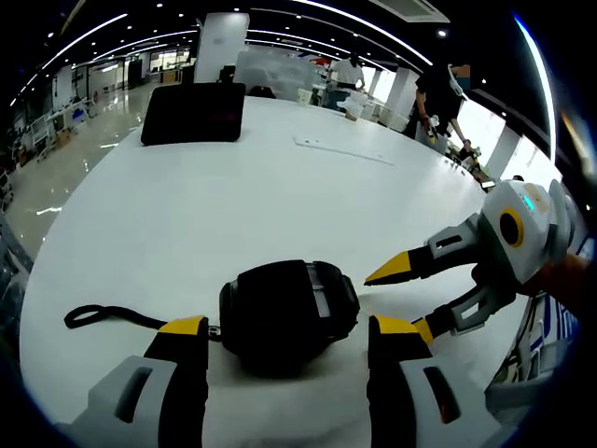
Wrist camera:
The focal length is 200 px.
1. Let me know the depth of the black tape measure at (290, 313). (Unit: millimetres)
86 mm
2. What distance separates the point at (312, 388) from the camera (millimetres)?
123 mm
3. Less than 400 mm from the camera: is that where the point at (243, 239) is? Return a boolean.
True
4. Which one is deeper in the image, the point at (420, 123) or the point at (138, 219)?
The point at (420, 123)
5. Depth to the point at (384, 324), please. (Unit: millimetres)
89 mm
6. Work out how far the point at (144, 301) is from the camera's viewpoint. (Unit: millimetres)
136 mm
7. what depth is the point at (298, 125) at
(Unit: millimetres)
557 mm
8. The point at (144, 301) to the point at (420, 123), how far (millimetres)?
1704 mm
